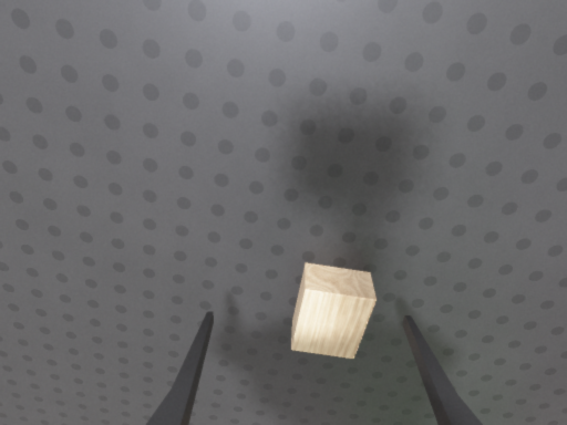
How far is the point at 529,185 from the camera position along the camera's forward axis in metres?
0.14

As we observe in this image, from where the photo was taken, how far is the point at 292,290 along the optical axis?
0.588ft

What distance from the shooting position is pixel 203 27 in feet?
0.40

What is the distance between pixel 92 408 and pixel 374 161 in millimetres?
257

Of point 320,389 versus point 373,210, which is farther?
point 320,389

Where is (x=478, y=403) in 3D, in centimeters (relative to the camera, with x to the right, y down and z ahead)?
(12.2, 11.9, 21.8)

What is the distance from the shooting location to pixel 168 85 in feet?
0.43

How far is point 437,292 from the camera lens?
174 millimetres

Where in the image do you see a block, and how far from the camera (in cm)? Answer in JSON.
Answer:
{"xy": [331, 310], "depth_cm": 15.8}

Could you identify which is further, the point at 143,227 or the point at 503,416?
the point at 503,416

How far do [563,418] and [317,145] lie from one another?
24.1 cm

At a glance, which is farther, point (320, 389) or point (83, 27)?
point (320, 389)

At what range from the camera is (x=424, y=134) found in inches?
5.30

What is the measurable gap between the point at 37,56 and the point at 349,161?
123mm

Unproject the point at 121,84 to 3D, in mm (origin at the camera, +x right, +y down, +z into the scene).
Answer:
(-61, -48, 132)

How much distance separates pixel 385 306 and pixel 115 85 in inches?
6.24

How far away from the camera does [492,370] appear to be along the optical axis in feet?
0.66

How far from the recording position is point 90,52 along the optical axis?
0.13 meters
